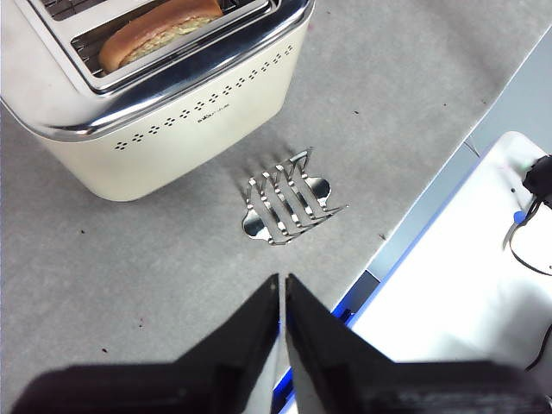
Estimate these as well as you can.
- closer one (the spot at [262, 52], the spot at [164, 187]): the spot at [262, 52]
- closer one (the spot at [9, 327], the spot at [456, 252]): the spot at [9, 327]
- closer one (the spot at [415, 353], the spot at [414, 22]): the spot at [415, 353]
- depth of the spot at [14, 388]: 36.7 cm
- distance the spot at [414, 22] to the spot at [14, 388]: 63.9 cm
